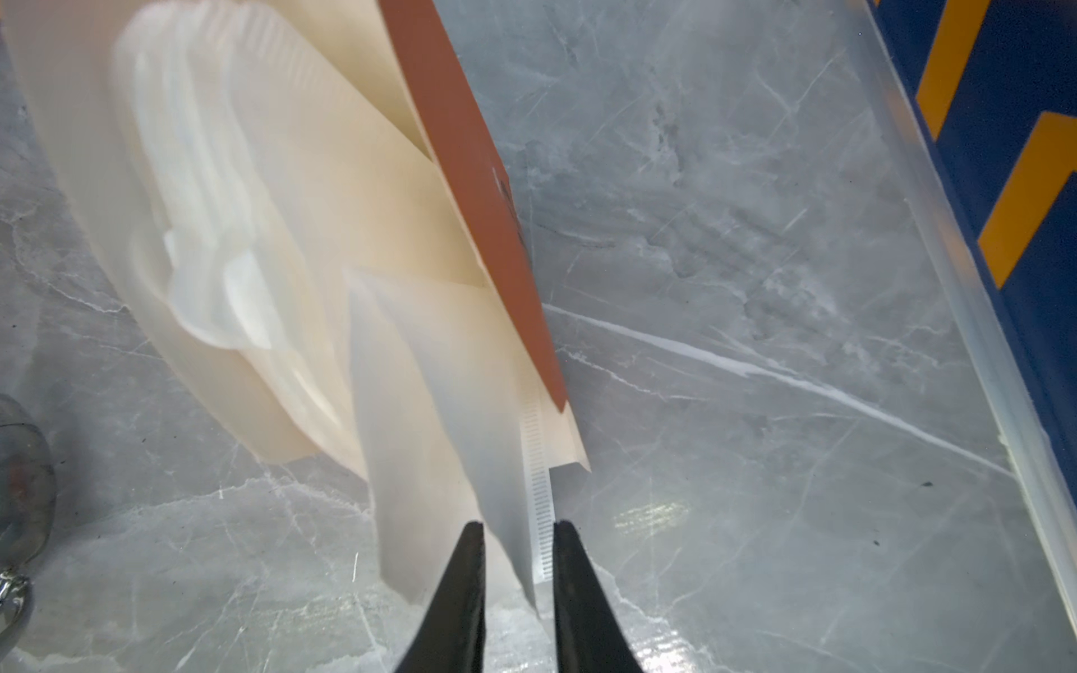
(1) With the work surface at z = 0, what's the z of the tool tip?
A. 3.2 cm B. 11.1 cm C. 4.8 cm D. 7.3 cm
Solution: D
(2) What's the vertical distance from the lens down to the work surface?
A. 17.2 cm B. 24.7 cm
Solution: A
